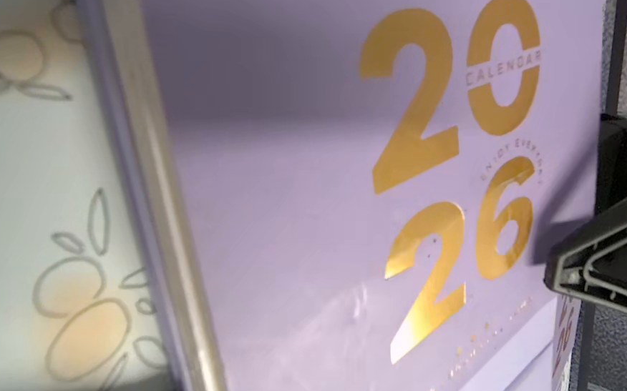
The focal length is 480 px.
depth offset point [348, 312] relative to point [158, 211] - 1 inch
